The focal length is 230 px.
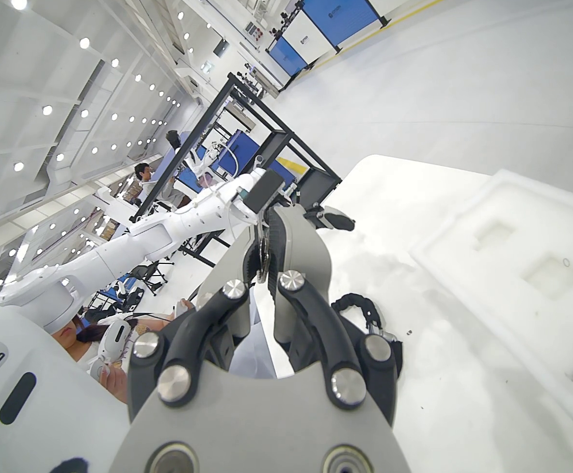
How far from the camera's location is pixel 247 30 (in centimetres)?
461.5

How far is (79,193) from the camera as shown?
4.87m

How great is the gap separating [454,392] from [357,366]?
0.37 metres

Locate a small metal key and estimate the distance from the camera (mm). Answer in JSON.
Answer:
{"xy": [263, 257], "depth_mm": 120}

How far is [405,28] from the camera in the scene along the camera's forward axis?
256.6cm

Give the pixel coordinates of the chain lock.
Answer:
(354,301)

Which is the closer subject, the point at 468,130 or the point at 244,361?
the point at 244,361

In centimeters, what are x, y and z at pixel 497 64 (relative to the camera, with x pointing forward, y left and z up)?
(130.6, -129.4, 104.2)

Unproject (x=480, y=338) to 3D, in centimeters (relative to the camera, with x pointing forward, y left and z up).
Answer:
(32.8, -26.8, -14.2)

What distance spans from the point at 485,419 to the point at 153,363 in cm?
40.1

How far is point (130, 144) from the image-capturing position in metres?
5.33

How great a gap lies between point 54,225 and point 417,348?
6.98 meters

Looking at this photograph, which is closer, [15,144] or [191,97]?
[15,144]

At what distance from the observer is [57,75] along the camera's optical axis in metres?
2.93

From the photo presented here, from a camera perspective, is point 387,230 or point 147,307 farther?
point 147,307

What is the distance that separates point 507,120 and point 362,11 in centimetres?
352.7

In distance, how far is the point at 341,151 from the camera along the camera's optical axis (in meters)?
2.21

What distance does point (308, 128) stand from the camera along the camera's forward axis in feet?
10.56

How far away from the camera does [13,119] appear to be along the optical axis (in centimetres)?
269.3
